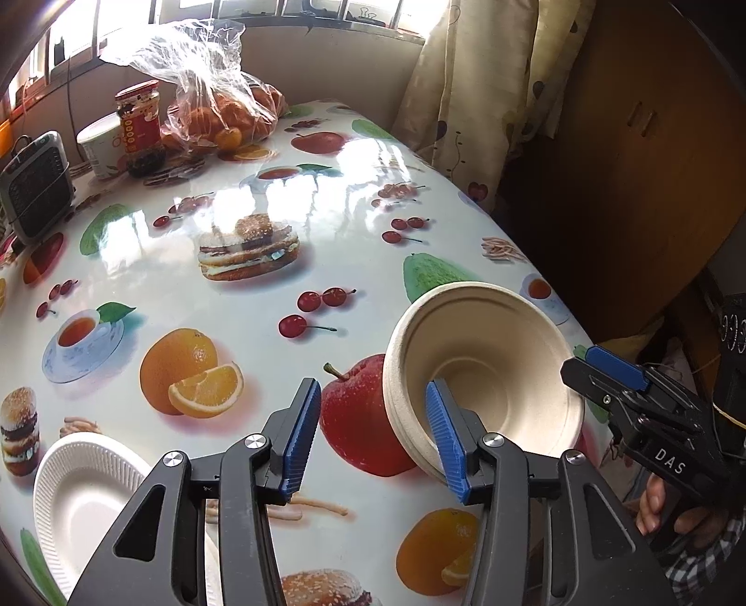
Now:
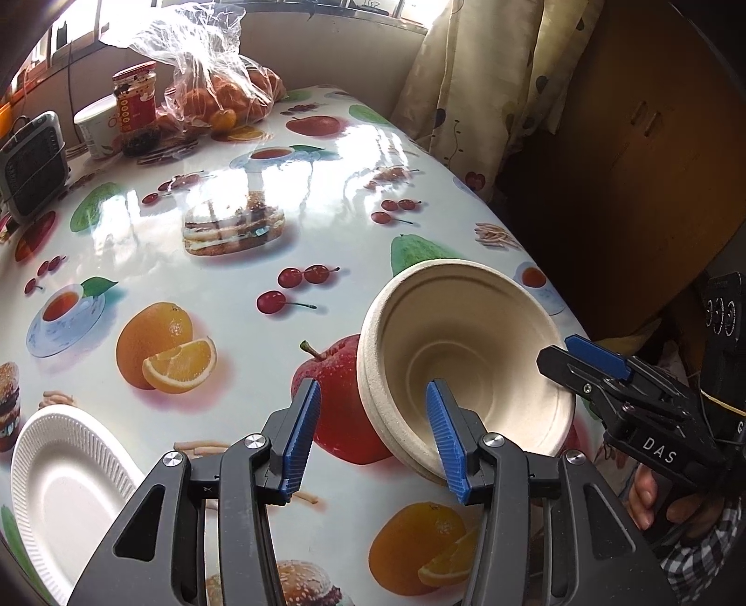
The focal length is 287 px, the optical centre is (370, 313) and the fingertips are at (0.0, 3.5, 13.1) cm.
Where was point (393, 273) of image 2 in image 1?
[407, 293]
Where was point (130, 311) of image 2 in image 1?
[151, 337]
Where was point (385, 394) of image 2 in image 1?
[409, 411]
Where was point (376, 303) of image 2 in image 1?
[397, 328]
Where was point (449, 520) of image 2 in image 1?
[468, 524]
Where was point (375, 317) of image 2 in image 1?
[397, 342]
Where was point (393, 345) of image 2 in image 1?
[414, 365]
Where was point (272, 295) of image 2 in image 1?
[293, 319]
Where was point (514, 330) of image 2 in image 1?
[525, 344]
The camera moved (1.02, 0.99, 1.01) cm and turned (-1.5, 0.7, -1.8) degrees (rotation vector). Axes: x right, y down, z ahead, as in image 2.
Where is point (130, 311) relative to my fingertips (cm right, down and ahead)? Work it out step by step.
Match in image 1: (151, 337)
Lens distortion: too large to triangulate
Depth by eye ≈ 15.7 cm
Right of the camera ≈ -17.7 cm
Down from the camera ≈ -0.1 cm
From the fingertips = (right, down, depth) - fingertips = (-17.7, -0.1, 15.7) - (0.0, 3.5, 13.1) = (-17.7, -3.6, 2.6) cm
Would closing now pinch that exact spot? no
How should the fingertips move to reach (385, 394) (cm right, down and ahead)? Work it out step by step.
Match in image 1: (409, 411)
Lens distortion: too large to triangulate
Depth by eye ≈ 11.9 cm
Right of the camera = (x - centre x) × depth / focal length = (385 - 370) × 11.9 / 287 = 0.6 cm
Down from the camera = (y - centre y) × depth / focal length = (394 - 313) × 11.9 / 287 = 3.4 cm
From the fingertips = (right, down, depth) - fingertips = (0.6, 3.4, 11.9) - (0.0, 3.5, 13.1) = (0.6, -0.1, -1.2) cm
Would closing now pinch that exact spot? yes
